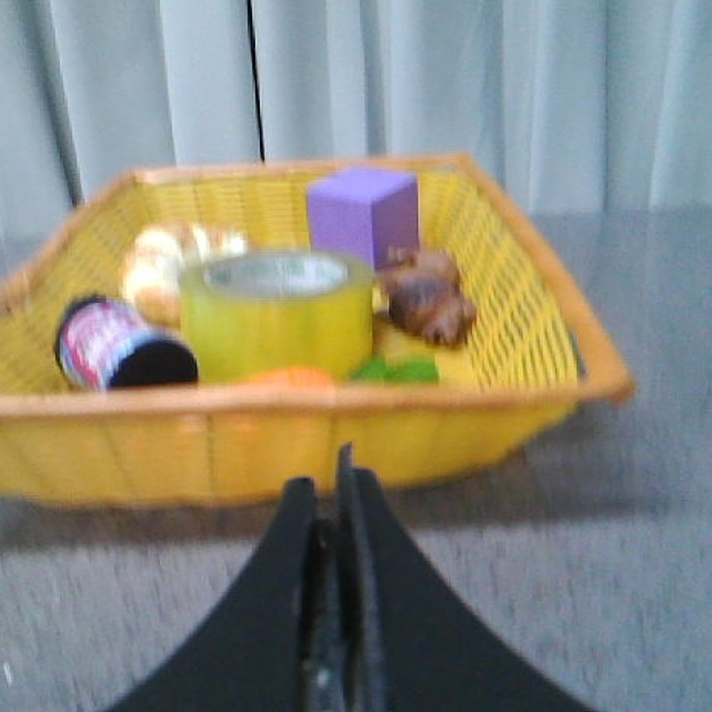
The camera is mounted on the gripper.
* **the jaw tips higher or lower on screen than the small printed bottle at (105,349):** lower
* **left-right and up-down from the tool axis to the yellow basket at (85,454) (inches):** 3.6 to the left, 2.9 down
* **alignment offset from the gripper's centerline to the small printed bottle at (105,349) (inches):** 4.2 to the left, 2.6 down
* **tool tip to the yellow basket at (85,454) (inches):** 7.5
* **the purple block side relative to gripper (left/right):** right
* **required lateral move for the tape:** left
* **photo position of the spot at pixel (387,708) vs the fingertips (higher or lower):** lower
